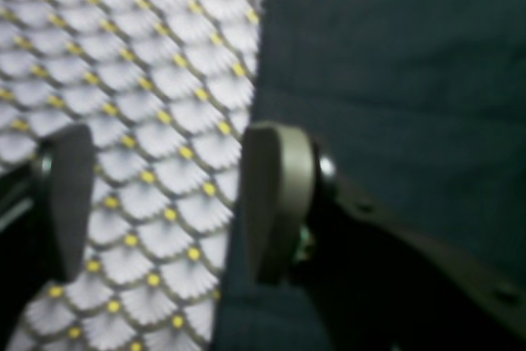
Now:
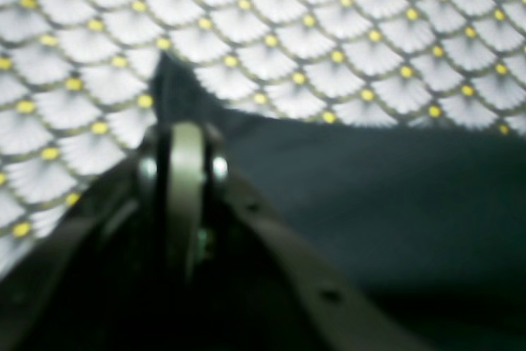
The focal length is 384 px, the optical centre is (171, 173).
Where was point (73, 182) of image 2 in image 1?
[236, 55]
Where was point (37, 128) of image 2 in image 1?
[203, 18]
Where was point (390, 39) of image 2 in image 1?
out of view
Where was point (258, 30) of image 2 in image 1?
out of view
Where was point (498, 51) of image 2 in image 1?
out of view
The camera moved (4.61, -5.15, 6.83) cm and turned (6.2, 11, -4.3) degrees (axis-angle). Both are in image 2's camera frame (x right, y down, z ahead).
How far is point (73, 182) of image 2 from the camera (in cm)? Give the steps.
Match in image 1: (236, 55)
Lens distortion: small
Without the rotation = (236, 55) rotated by (-6.2, -11, 4.3) degrees = (168, 103)
Disparity in x = 168 - 73 = 95 px
Pixels from centre = 168 - 171 = -3 px
Depth = (focal length · move right - pixels from centre · move ahead) / disparity = (384 · 4.61 - (-3) · 6.83) / 95 = (1770.24 - (-20.49)) / 95 = 1790.73 / 95 = 18.8 cm
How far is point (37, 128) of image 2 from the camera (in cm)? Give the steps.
Match in image 1: (203, 18)
Lens distortion: small
Without the rotation = (203, 18) rotated by (-6.2, -11, 4.3) degrees = (139, 65)
Disparity in x = 139 - 37 = 102 px
Pixels from centre = 139 - 171 = -32 px
Depth = (focal length · move right - pixels from centre · move ahead) / disparity = (384 · 4.61 - (-32) · 6.83) / 102 = (1770.24 - (-218.56)) / 102 = 1988.8 / 102 = 19.5 cm
